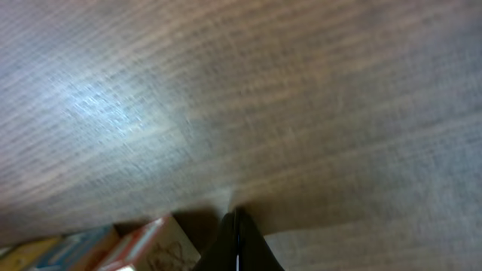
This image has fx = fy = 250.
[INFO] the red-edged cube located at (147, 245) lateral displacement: 32 mm left.
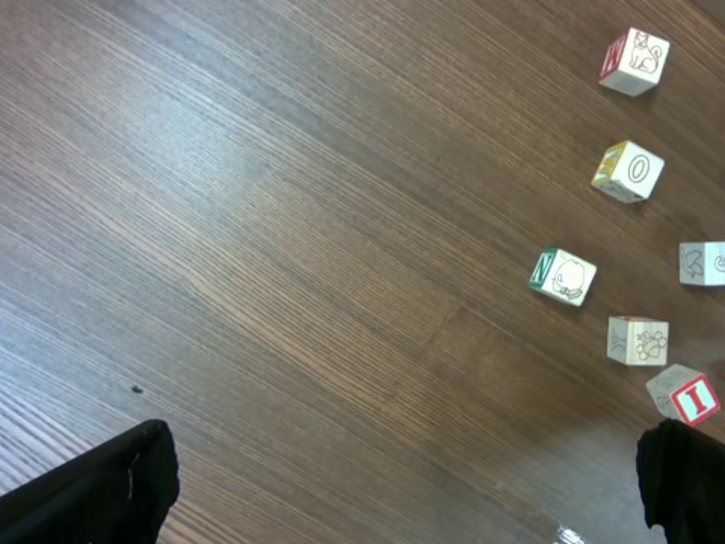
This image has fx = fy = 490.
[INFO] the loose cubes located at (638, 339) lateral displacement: 152 mm right.
